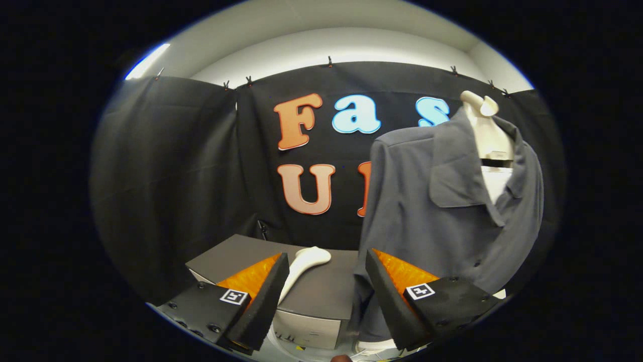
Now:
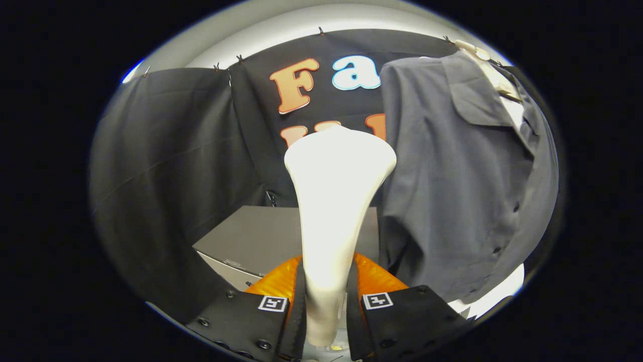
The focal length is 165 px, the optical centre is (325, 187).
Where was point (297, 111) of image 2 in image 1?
[296, 149]
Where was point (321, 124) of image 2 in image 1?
[317, 167]
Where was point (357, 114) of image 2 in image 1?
[351, 159]
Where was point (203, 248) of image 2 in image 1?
[194, 266]
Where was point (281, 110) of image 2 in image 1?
[280, 146]
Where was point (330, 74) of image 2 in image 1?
[332, 113]
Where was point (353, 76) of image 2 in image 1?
[353, 118]
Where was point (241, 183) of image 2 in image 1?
[234, 210]
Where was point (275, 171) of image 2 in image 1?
[268, 204]
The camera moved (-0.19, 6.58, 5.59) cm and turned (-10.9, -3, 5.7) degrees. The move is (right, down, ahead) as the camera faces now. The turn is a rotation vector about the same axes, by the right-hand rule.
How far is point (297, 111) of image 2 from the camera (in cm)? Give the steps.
In image 1: (296, 149)
Lens distortion: too large to triangulate
Depth ≈ 78.2 cm
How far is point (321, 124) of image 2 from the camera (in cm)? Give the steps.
In image 1: (317, 167)
Lens distortion: too large to triangulate
Depth ≈ 77.5 cm
